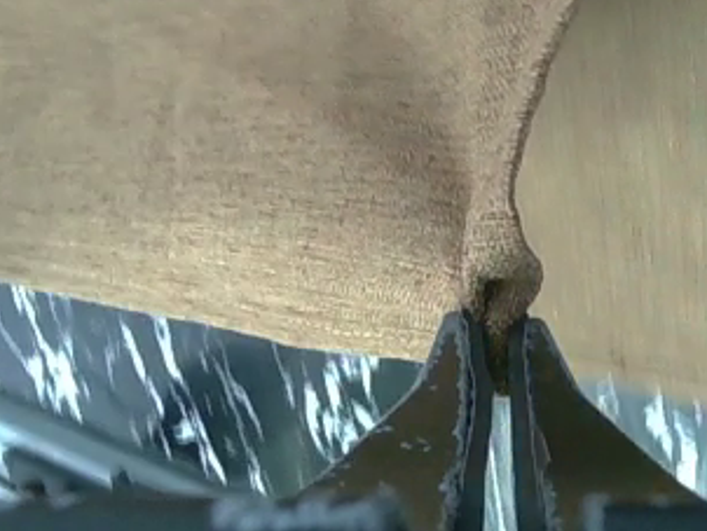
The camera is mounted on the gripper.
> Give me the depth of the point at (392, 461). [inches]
About 3 inches
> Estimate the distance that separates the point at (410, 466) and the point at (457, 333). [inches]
About 2 inches
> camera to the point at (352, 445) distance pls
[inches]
About 4 inches
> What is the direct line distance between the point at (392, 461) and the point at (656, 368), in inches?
About 9 inches
